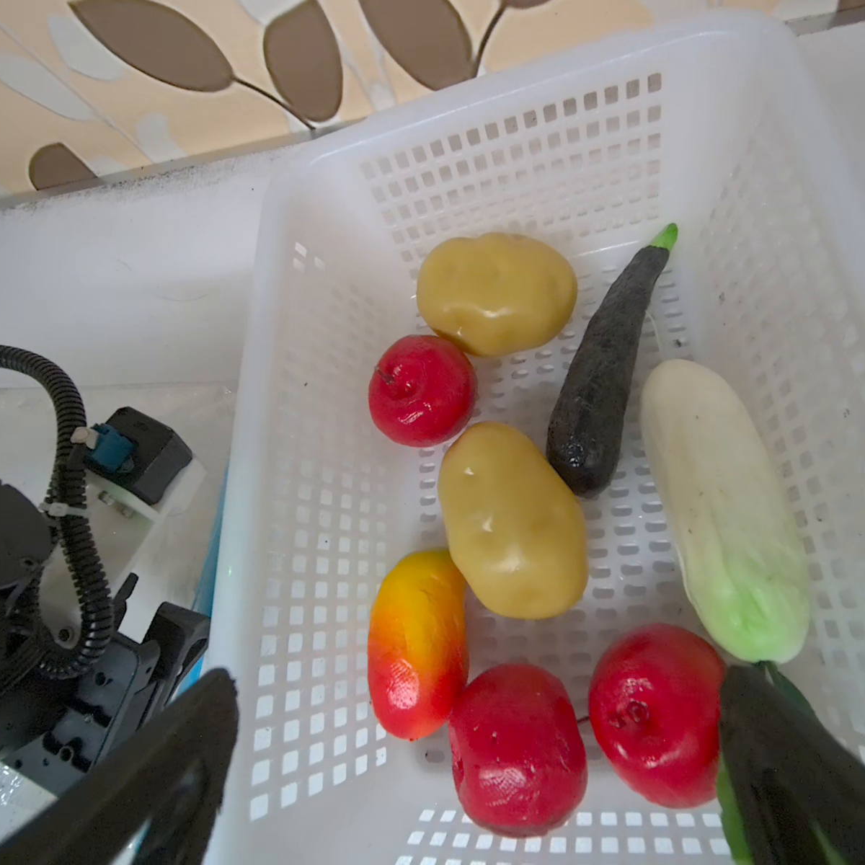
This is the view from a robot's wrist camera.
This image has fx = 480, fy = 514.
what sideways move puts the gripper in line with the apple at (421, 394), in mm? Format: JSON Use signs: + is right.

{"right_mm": -28}

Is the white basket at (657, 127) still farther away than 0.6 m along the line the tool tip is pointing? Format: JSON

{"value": false}

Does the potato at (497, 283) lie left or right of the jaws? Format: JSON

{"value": "right"}

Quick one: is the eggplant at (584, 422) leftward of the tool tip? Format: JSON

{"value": false}

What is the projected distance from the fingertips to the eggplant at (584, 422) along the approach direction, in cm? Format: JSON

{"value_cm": 15.5}

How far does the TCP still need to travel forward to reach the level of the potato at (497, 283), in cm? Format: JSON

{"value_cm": 20.9}

